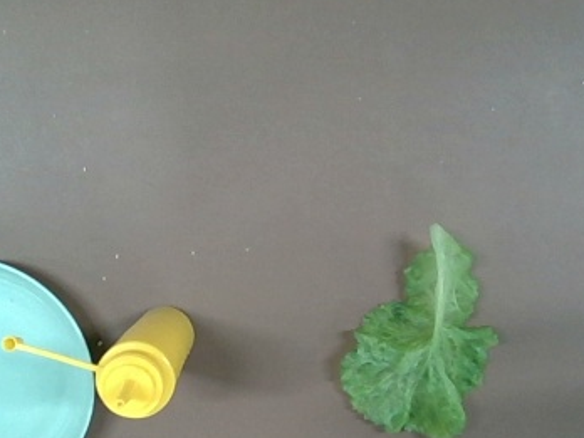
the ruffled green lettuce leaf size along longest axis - 0.16 m.
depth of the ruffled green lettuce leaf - 0.50 m.
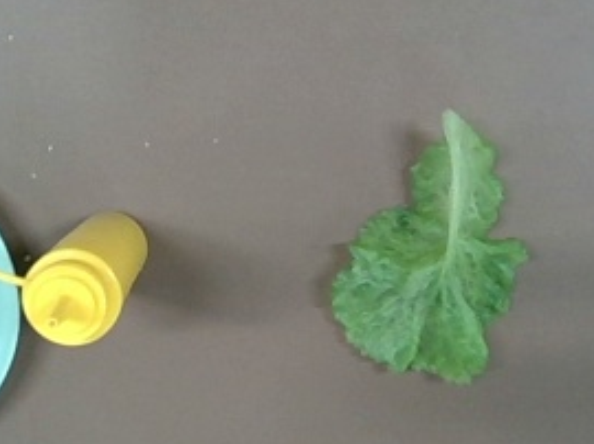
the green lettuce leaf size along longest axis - 0.15 m.
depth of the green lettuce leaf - 0.53 m.
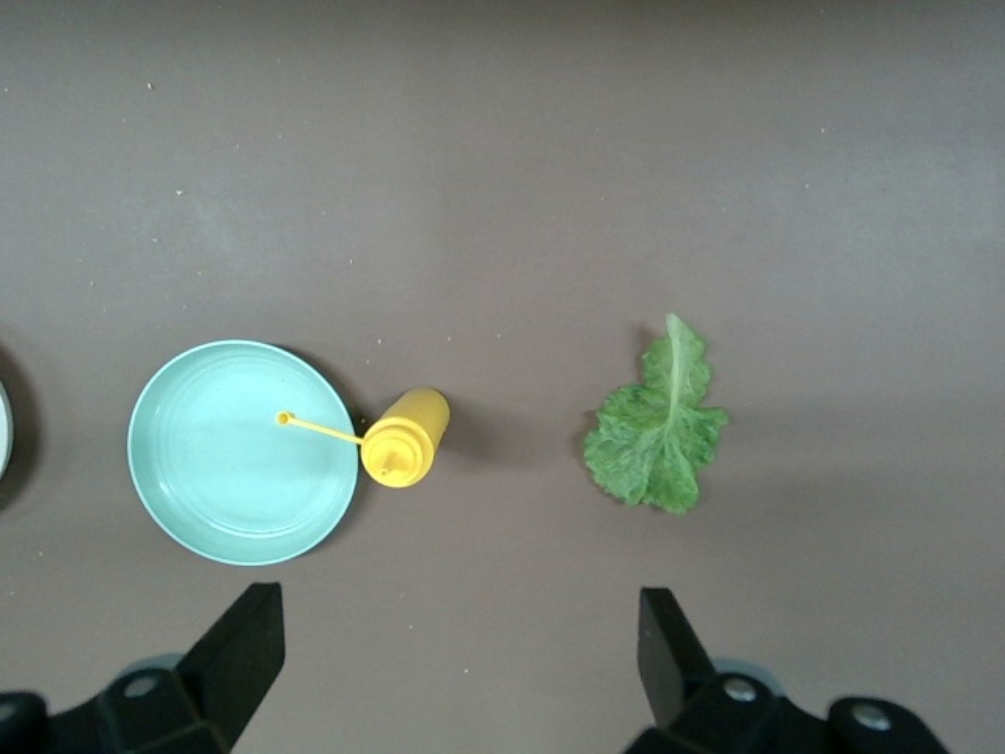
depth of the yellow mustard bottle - 0.39 m.
